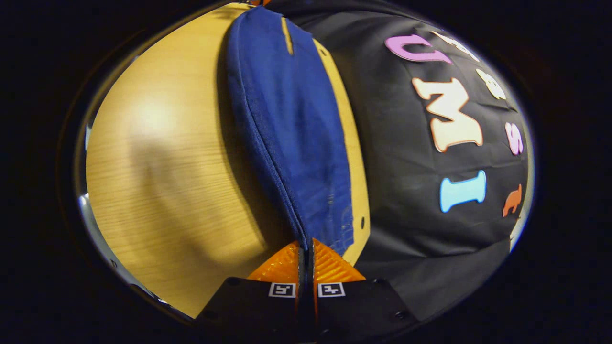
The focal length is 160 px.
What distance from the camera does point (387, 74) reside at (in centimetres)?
49.5

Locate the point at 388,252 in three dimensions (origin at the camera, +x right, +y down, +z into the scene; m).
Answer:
(0.485, 0.514, 0.712)

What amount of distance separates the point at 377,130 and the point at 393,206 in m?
0.424

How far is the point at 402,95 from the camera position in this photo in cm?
50.0

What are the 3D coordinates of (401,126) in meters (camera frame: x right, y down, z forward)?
(0.413, -0.242, 0.544)

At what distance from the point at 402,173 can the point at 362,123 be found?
0.329 meters

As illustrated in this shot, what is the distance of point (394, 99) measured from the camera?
0.530 m

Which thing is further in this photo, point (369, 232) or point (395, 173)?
point (369, 232)

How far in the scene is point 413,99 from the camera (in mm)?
474

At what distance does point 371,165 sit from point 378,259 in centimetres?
66.5

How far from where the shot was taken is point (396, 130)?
562mm

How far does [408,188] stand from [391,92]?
1.668 feet

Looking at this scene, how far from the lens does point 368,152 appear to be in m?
0.673

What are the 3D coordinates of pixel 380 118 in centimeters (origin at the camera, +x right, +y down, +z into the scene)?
(33.6, -29.7, 59.9)

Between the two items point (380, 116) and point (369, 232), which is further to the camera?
point (369, 232)

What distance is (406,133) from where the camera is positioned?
537mm

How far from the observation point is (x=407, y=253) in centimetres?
65.1

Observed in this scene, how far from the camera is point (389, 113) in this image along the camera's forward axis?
22.24 inches

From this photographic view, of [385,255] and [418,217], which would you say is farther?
[385,255]

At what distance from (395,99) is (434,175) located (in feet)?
1.394

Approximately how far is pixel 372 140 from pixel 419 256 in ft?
2.678
